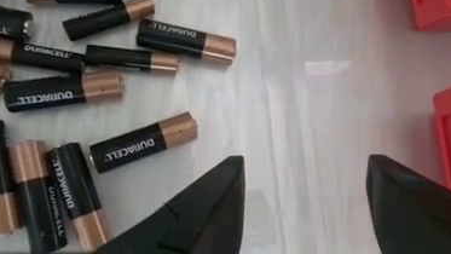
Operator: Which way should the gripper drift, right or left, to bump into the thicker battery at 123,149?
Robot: left
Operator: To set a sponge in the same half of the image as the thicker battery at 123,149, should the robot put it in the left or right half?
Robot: left
